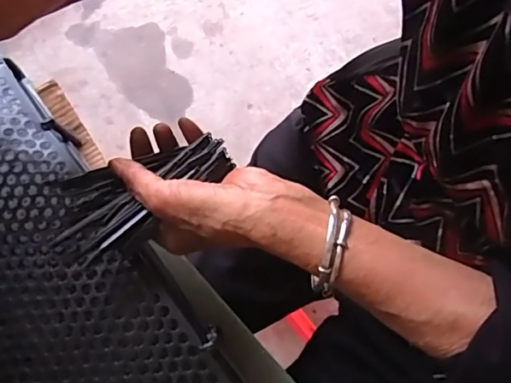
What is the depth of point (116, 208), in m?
0.356
